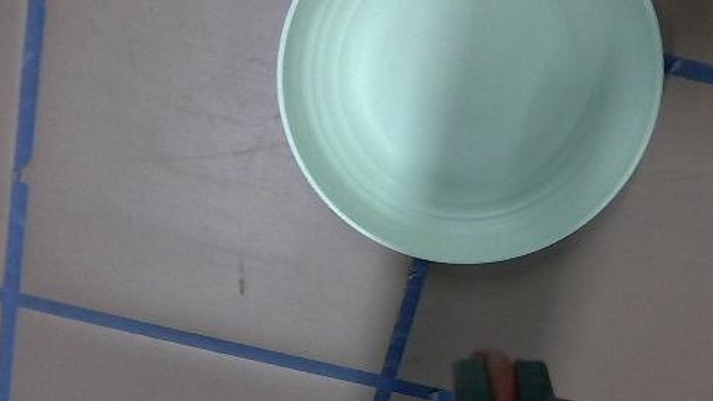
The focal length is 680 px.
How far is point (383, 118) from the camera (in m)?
0.383
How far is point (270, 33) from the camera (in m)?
0.374
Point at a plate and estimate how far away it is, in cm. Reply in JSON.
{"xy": [469, 53], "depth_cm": 37.2}
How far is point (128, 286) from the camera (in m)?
0.422
